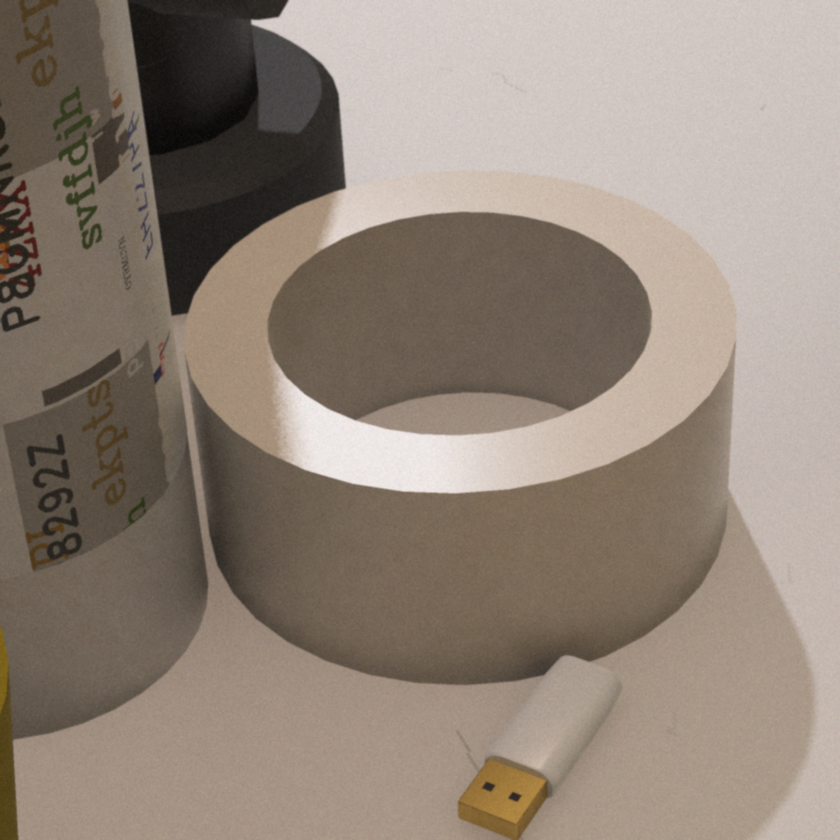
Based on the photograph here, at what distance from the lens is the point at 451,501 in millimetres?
397

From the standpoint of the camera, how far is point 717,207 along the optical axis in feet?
1.816

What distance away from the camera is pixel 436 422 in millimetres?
490

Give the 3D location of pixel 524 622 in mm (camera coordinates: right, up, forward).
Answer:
(20, -38, 417)

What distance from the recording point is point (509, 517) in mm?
400

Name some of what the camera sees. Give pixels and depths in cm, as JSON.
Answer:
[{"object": "plug", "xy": [540, 746], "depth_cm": 40.1}]

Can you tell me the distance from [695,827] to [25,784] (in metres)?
0.123

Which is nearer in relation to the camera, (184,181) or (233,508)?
(233,508)

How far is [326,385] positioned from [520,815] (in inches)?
4.85

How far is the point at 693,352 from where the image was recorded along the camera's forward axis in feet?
1.396

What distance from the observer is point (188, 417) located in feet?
1.626

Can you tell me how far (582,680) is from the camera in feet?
1.357

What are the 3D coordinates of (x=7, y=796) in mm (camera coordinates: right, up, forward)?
(-57, -52, 305)

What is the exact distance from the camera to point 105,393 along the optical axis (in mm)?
386

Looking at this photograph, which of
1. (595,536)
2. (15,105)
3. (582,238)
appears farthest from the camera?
(582,238)

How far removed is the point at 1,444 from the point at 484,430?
0.455 feet

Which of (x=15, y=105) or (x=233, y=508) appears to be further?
(x=233, y=508)

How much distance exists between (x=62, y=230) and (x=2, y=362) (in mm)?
25
